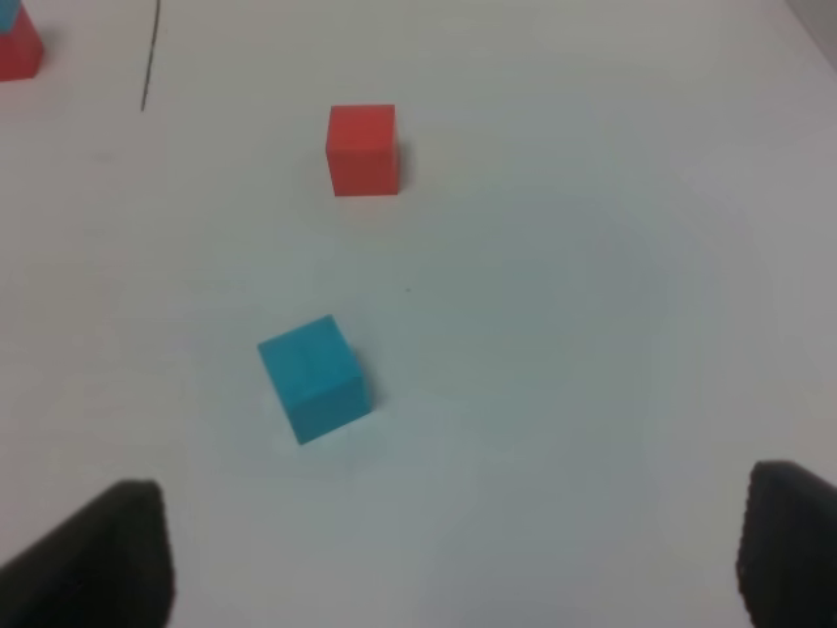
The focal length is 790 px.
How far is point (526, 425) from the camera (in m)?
0.399
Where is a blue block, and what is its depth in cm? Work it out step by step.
Position in the image: (311, 366)
Opposite edges: (296, 330), (338, 426)
Span in pixels = √((338 - 296)² + (426 - 330)²) = 105 px
Actual span ≈ 5.2 cm
Depth = focal length · actual span / span in pixels = 790 · 5.2 / 105 = 39.1 cm
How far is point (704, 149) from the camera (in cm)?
52.5
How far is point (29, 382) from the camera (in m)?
0.427
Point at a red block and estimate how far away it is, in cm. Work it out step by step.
Position in the image: (361, 147)
Opposite edges: (362, 106), (362, 195)
Span in pixels = 195 - 106 = 89 px
Actual span ≈ 5.4 cm
Depth = focal length · actual span / span in pixels = 790 · 5.4 / 89 = 47.9 cm
